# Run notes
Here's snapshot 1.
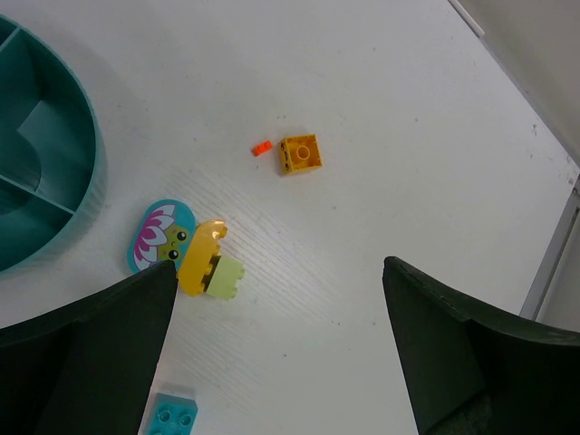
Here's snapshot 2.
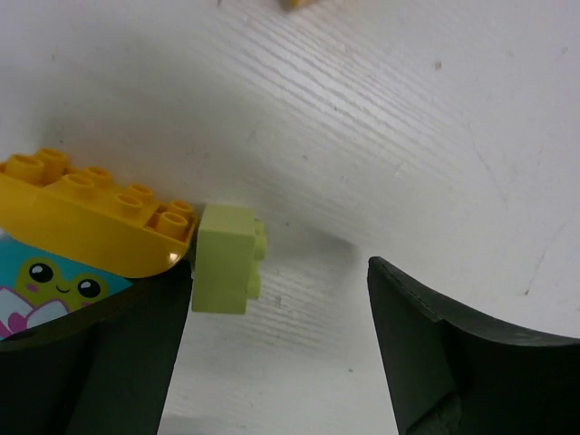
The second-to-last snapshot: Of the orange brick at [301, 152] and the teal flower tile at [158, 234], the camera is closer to the teal flower tile.
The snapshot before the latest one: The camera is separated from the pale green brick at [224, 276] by 27.9 cm.
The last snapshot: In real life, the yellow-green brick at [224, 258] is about 4.1 cm long.
